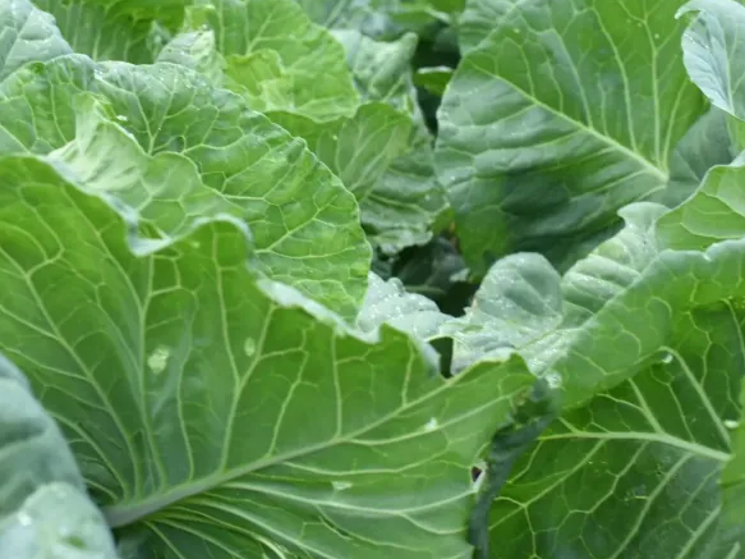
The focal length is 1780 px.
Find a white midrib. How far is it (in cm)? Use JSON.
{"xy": [249, 467], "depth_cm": 105.0}
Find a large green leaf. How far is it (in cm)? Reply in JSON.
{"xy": [188, 129], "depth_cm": 111.4}
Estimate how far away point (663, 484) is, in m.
1.13
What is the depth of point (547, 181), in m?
1.40
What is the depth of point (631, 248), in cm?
118.6
